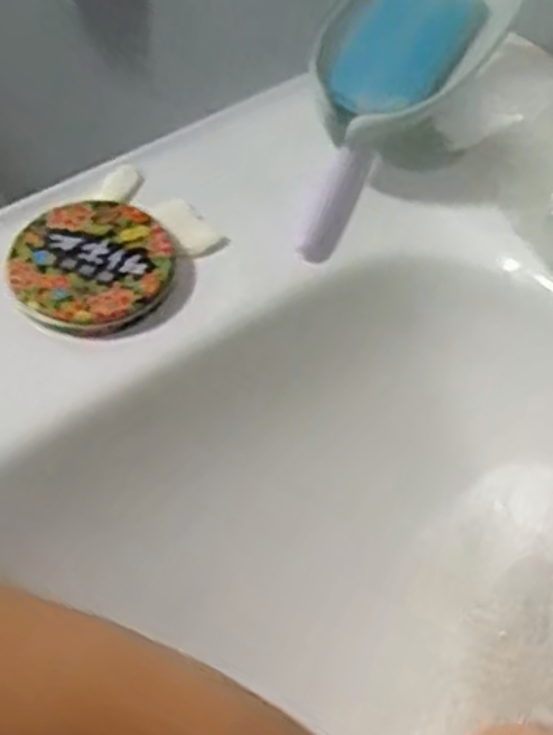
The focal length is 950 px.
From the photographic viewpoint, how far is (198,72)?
0.968 metres

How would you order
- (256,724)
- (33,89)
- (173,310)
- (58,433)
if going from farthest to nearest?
(33,89) → (173,310) → (58,433) → (256,724)

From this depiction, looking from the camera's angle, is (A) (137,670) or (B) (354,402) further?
(B) (354,402)

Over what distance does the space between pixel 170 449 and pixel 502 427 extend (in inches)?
6.51

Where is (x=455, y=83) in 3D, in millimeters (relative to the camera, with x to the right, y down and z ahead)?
(82, -129, 427)

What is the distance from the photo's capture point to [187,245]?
44.1 cm

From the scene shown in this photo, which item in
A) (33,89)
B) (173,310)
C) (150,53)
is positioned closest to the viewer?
(173,310)

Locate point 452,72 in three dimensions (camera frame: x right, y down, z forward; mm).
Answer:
(82, -137, 437)

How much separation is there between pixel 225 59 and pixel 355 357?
0.633m

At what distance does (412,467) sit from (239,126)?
0.645ft

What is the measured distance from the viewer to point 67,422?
38.9 centimetres

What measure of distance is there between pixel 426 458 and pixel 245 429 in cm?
9.5

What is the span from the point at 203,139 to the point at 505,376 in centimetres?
19.5

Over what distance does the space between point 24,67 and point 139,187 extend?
4.526 ft

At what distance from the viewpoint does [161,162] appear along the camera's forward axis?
47.8 cm

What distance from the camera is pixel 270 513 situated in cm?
44.8

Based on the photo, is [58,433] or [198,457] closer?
[58,433]

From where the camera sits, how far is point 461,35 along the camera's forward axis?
0.435 metres

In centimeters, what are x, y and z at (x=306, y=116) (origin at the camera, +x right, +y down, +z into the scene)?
(1.5, -13.1, 49.2)

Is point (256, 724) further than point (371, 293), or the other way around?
point (371, 293)

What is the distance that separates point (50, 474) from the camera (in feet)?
1.259

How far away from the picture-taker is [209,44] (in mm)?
968

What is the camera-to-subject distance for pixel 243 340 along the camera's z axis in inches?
16.87
